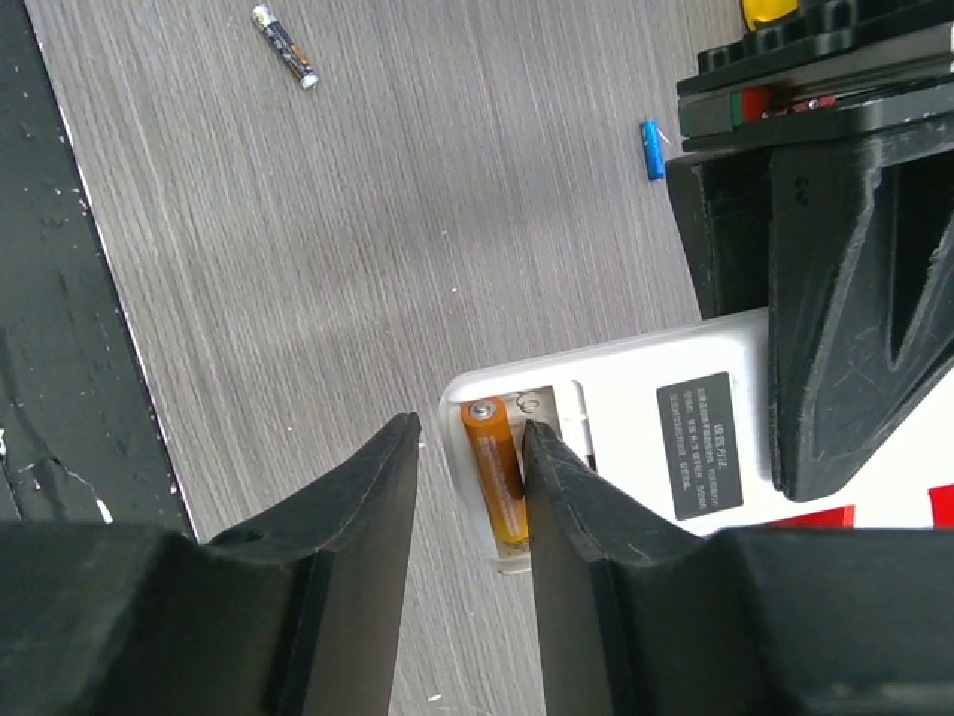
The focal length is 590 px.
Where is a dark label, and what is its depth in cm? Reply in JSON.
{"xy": [701, 436], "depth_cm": 13.4}
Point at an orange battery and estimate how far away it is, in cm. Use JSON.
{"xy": [495, 475], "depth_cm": 13.9}
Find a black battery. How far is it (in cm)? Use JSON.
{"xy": [285, 45], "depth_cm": 29.2}
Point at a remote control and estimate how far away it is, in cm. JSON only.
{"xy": [656, 419], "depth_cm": 13.3}
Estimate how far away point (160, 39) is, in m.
0.272
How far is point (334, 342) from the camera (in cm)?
31.9
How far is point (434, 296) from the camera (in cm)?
34.8
